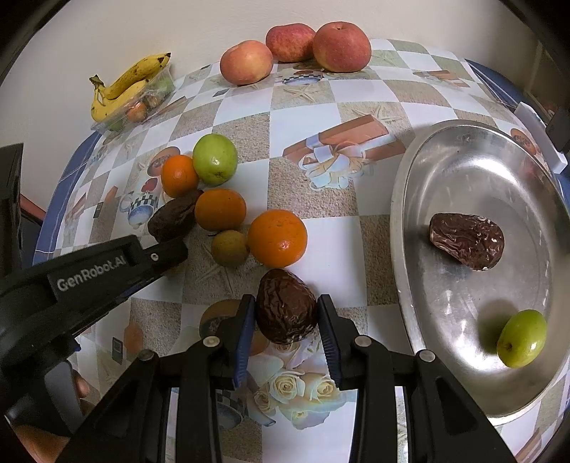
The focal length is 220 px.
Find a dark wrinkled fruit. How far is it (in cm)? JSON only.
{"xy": [285, 311], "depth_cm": 10.5}
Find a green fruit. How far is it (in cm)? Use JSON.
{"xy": [214, 155], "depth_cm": 15.3}
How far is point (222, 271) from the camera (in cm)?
15.3
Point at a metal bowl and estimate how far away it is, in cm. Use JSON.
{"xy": [464, 166], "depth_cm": 13.1}
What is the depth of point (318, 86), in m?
0.20
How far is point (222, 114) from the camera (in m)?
0.21
